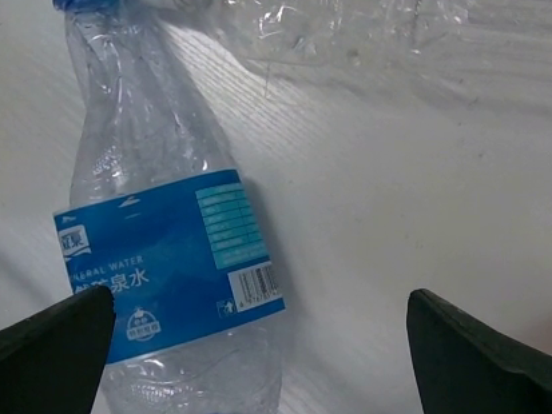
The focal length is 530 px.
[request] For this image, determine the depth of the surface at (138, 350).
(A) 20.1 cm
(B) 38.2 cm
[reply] A
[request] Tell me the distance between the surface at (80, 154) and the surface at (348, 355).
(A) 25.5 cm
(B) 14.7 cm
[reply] B
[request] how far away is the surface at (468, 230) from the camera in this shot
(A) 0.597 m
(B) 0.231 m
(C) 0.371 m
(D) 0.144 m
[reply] B
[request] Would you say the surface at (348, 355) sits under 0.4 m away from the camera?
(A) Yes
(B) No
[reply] A
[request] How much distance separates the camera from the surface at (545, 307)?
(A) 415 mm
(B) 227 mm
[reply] B
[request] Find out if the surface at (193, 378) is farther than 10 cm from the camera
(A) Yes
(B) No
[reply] A
